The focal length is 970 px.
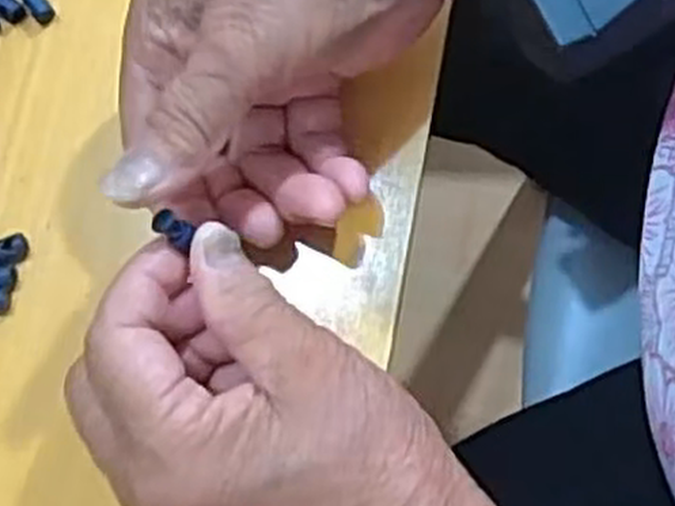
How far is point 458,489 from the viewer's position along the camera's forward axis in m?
0.270

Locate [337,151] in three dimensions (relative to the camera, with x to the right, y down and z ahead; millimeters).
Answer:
(0, -34, 322)

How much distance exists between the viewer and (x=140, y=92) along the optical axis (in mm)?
305

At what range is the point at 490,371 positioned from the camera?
0.821 meters

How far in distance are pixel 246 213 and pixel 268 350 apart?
0.059 metres

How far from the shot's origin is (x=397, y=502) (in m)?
0.261

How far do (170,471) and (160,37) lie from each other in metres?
0.129

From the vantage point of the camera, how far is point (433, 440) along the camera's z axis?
0.274m

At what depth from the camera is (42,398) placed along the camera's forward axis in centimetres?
33.8

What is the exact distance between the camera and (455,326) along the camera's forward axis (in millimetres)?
817

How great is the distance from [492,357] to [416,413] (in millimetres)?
558

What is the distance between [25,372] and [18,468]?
32mm

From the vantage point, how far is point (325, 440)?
0.859ft

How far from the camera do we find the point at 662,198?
0.327 metres

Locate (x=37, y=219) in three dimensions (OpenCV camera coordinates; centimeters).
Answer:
(-10.6, -1.3, 35.1)

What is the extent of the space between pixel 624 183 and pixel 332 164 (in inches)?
6.83

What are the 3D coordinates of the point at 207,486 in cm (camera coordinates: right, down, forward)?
(-3.4, 6.1, 25.9)

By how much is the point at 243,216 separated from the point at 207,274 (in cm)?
3.6
